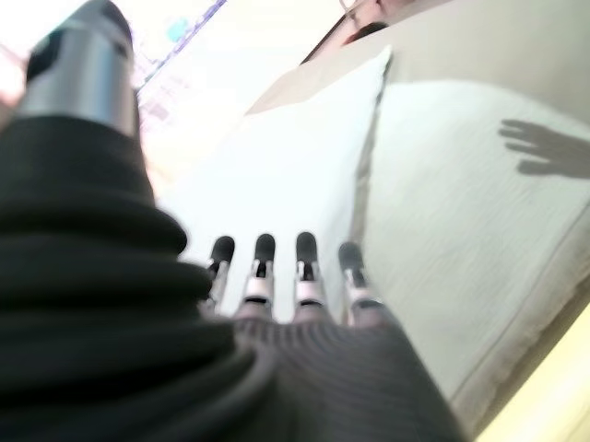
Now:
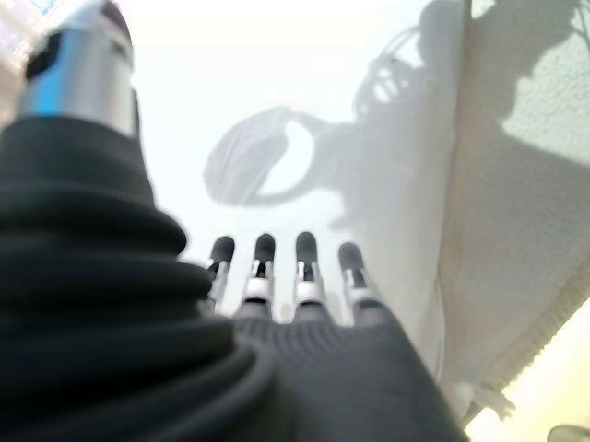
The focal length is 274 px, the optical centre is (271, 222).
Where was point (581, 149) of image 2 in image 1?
[439, 306]
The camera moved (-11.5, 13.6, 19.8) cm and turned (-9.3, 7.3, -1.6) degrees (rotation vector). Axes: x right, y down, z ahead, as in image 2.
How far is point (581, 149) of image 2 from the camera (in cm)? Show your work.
Match in image 1: (439, 306)
Lens distortion: too large to triangulate
Estimated depth: about 27.0 cm
